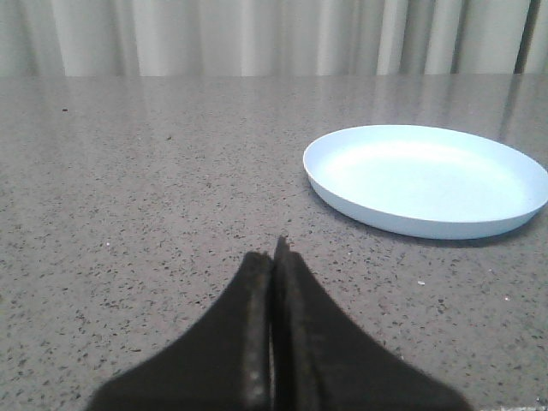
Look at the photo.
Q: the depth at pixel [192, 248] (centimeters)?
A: Approximately 26.2cm.
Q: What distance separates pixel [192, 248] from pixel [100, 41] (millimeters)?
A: roughly 579mm
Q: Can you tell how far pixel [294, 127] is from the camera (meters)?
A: The camera is 0.481m from pixel [294, 127].
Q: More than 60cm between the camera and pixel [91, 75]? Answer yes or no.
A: Yes
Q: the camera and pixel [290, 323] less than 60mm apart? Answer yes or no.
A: No
